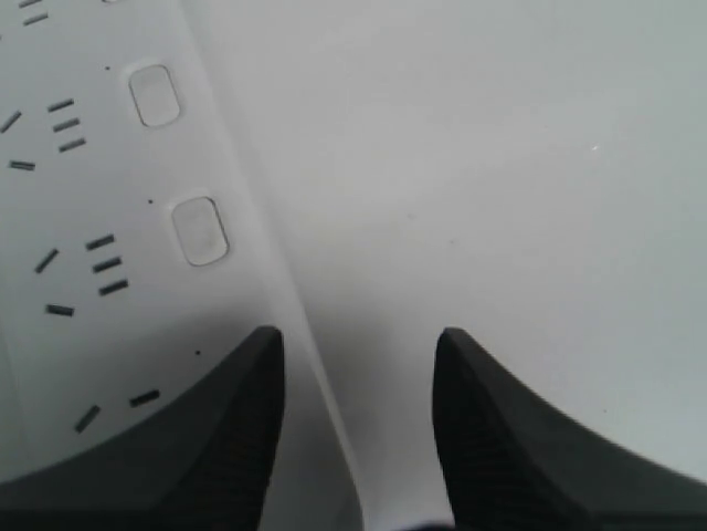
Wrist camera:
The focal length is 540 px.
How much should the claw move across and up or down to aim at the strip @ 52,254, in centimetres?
7.6 left, 2.3 up

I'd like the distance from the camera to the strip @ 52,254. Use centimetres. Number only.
13.6

